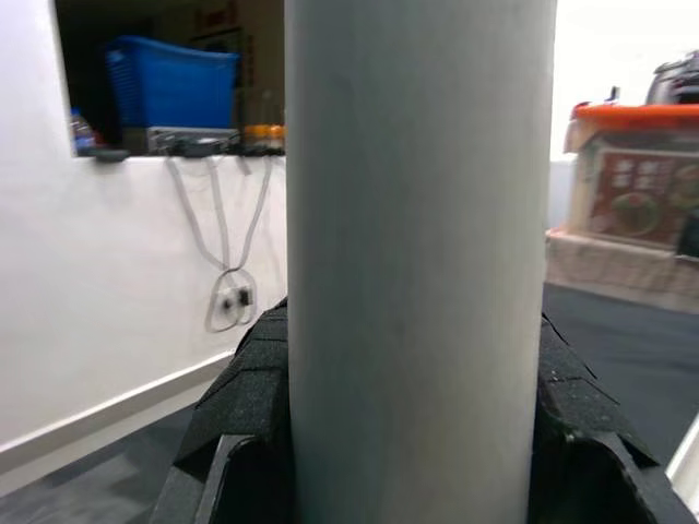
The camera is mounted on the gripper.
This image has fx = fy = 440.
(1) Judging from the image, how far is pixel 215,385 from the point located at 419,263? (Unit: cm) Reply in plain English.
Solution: ~3.8 centimetres
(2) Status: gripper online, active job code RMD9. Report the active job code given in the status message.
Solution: RMD9
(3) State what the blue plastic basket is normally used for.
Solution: Holding or carrying things.
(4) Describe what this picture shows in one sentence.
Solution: A smooth grey cylinder stands upright between two black gripper fingers, with a white wall, hanging cables and a dark floor behind it.
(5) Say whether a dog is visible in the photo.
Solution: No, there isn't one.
